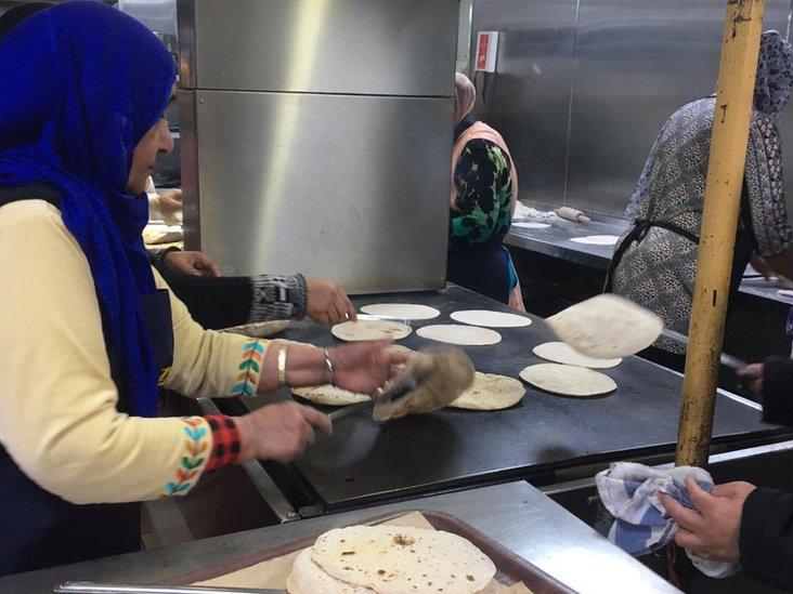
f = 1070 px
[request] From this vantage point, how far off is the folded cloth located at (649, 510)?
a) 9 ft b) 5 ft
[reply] b
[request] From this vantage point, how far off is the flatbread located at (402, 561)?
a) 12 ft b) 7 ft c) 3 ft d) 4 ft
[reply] d
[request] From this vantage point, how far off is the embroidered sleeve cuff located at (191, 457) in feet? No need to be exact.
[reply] 5 ft.
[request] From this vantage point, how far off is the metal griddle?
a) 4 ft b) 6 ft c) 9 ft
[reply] b
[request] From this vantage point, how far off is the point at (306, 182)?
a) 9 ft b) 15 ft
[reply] a
